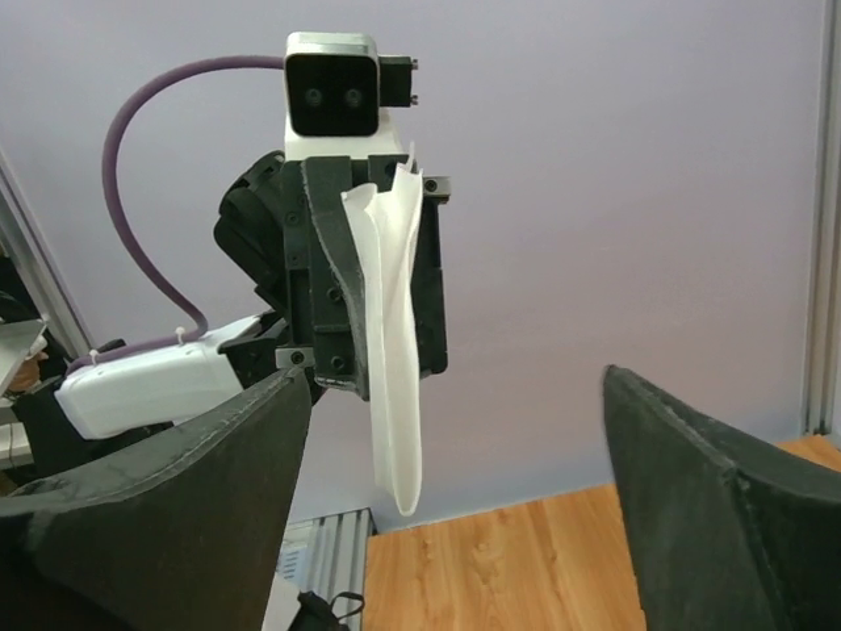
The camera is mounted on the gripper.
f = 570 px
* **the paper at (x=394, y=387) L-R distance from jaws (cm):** 1.3 to the left
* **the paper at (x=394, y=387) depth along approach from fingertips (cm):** 1.3
